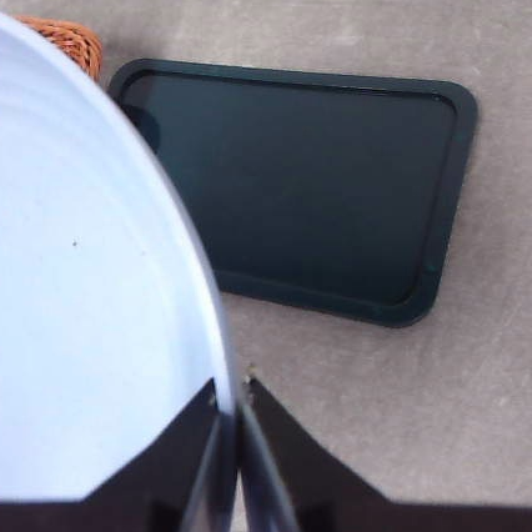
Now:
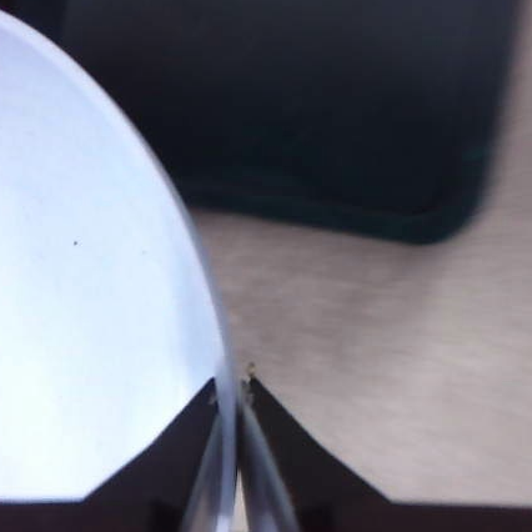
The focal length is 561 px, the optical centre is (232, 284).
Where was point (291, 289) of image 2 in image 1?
[304, 351]
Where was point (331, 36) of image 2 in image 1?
[342, 190]
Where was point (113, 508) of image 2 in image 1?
on the gripper
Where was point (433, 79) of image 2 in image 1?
[407, 221]
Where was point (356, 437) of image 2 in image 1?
hidden
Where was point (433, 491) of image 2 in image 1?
hidden
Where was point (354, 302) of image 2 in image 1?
[348, 363]
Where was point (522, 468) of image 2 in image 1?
[467, 491]
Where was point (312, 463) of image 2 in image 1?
on the gripper
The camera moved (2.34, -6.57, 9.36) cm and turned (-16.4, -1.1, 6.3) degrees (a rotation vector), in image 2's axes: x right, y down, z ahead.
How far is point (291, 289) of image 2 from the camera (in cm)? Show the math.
In image 1: (304, 351)
Lens distortion: small
Without the rotation = (304, 351) rotated by (16.4, 1.1, -6.3) degrees = (314, 180)
Disparity in y = 180 - 289 = -109 px
Pixels from centre = 180 - 284 = -104 px
Depth = (focal length × move down - pixels from centre × move ahead) / disparity = (561 × (-6.57) - (-104) × 9.36) / (-109) = (-3685.77 - (-973.44)) / (-109) = -2712.33 / (-109) = 24.9 cm
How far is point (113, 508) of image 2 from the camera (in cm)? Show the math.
In image 1: it moves with the camera, so can't triangulate
Estimated depth ≈ 5.8 cm
